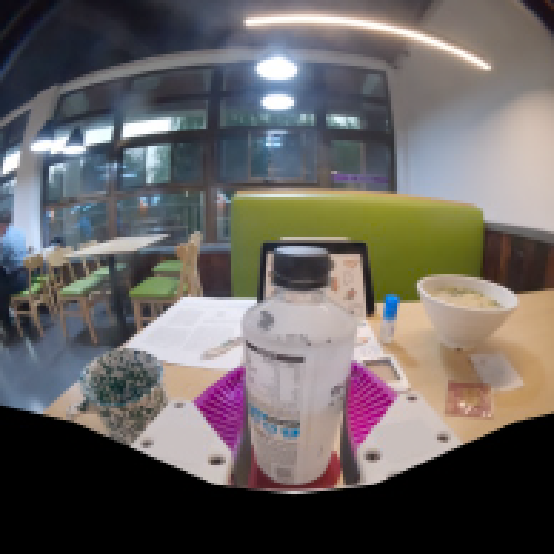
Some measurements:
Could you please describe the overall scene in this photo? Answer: The photo shows a table in what looks like a casual eatery, with a bottle held by a gripper in the foreground and a bowl, papers and a speckled container nearby. Behind the table are a green padded bench, wooden chairs with green seats and large dark-framed windows. Lamps hang from the ceiling, and a person in a blue top is sitting at the far left.
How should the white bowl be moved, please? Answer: Keep it level to avoid spilling.
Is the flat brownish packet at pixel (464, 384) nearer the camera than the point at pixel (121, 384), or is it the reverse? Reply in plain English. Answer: The nearer one is the point at pixel (121, 384).
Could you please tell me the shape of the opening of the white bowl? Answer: The bowl's opening is round.
